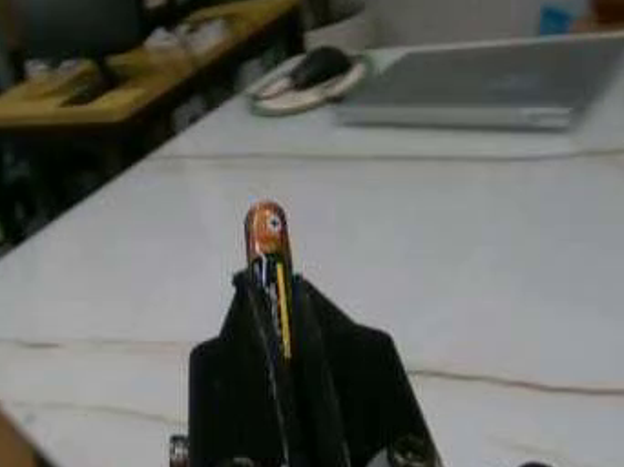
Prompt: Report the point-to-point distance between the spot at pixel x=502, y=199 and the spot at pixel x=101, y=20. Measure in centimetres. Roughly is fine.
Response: They're about 120cm apart.

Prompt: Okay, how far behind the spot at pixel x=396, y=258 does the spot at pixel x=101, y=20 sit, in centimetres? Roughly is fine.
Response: Something like 91cm.

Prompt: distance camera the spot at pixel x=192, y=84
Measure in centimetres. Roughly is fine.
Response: 163cm, roughly.

